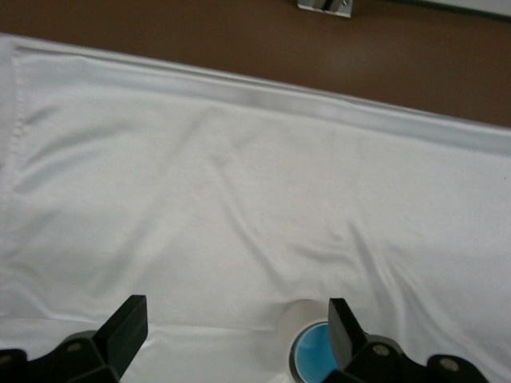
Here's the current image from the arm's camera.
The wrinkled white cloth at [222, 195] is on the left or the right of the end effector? left
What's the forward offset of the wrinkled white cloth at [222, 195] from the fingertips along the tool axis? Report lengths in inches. 10.7
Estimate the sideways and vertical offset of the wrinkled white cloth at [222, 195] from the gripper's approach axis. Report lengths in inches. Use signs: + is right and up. [-1.6, 1.5]
